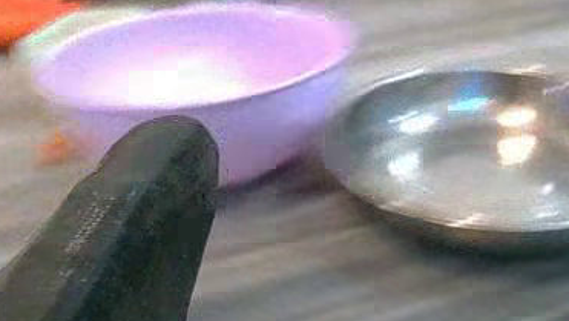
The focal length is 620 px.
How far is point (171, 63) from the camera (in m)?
0.345
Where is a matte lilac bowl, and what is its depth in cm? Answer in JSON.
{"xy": [253, 69], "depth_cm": 34.9}
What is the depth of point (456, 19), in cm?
54.8
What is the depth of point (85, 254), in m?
0.063
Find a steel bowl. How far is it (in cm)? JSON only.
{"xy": [494, 162], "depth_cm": 31.0}
